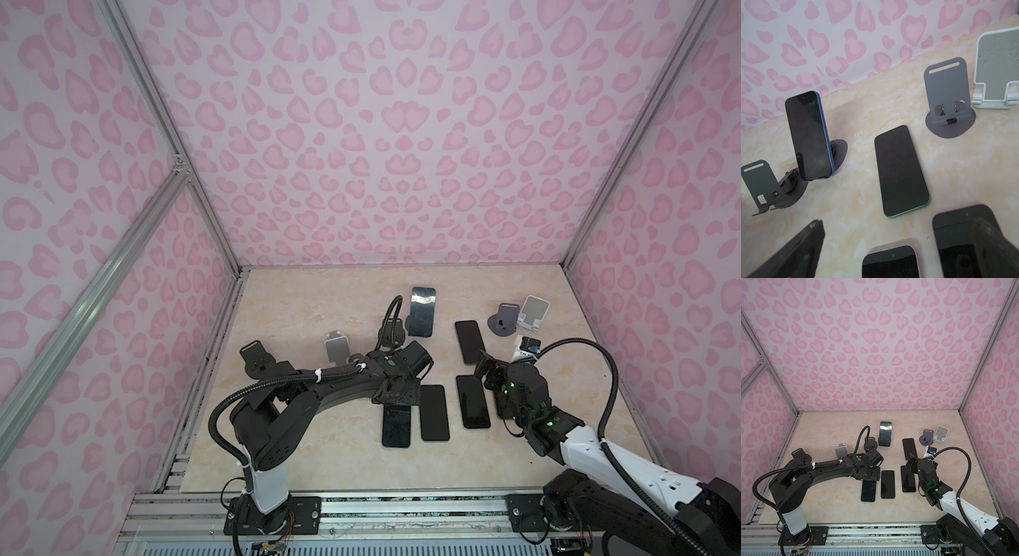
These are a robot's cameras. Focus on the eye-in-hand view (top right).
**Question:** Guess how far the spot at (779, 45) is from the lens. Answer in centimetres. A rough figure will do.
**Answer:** 46 centimetres

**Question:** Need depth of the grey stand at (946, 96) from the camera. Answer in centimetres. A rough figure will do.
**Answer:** 22 centimetres

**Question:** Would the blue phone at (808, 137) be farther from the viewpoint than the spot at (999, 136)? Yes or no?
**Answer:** yes

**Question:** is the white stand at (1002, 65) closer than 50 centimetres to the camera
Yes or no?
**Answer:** yes

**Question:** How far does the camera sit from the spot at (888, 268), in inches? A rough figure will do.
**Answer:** 7 inches

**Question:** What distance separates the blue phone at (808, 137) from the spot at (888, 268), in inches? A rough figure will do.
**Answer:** 9 inches

